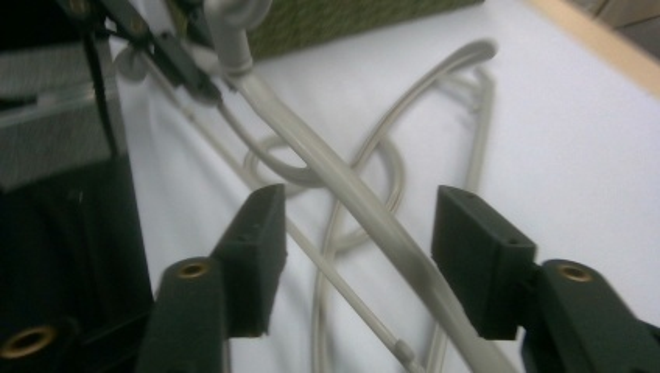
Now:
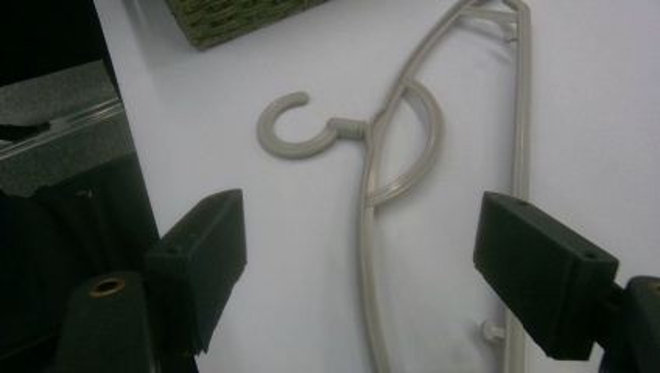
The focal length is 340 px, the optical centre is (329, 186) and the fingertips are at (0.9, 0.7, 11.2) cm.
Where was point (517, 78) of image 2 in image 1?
[473, 147]
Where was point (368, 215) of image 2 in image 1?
[330, 258]
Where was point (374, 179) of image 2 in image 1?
[339, 227]
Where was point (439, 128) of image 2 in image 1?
[402, 181]
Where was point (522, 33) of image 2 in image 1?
[484, 105]
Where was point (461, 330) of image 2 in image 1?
[390, 365]
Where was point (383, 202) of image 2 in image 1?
[344, 249]
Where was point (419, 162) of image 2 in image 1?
[383, 209]
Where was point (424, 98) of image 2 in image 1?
[391, 156]
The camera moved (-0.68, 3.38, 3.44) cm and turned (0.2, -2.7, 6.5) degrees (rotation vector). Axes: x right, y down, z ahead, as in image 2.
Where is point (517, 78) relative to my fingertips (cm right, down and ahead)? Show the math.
Match in image 1: (473, 147)
Lens distortion: small
With the camera's turn undone = (473, 147) rotated by (-0.2, 2.7, -6.5) degrees = (487, 130)
Parallax in y = 130 - 78 = 52 px
Pixels from centre = 130 - 186 = -56 px
Depth = (focal length × move down - pixels from centre × move ahead) / parallax = (340 × 3.38 - (-56) × 3.44) / 52 = (1149.2 - (-192.64)) / 52 = 1341.84 / 52 = 25.8 cm
Right of the camera ≈ 14.4 cm
Down from the camera ≈ -8.3 cm
From the fingertips = (right, down, depth) - fingertips = (14.4, -8.3, 25.8) - (0.9, 0.7, 11.2) = (13.5, -9.0, 14.6) cm
Between the fingers? no
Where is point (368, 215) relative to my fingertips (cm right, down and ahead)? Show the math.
Match in image 1: (330, 258)
Lens distortion: small
With the camera's turn undone = (330, 258) rotated by (-0.2, 2.7, -6.5) degrees = (354, 258)
Parallax in y = 258 - 215 = 43 px
Pixels from centre = 258 - 186 = 72 px
Depth = (focal length × move down - pixels from centre × move ahead) / parallax = (340 × 3.38 - 72 × 3.44) / 43 = (1149.2 - 247.68) / 43 = 901.52 / 43 = 21.0 cm
Right of the camera = (x - centre x) × depth / focal length = (368 - 329) × 21.0 / 340 = 2.4 cm
Down from the camera = (y - centre y) × depth / focal length = (215 - 186) × 21.0 / 340 = 1.8 cm
From the fingertips = (right, down, depth) - fingertips = (2.4, 1.8, 21.0) - (0.9, 0.7, 11.2) = (1.5, 1.1, 9.8) cm
Between the fingers? no
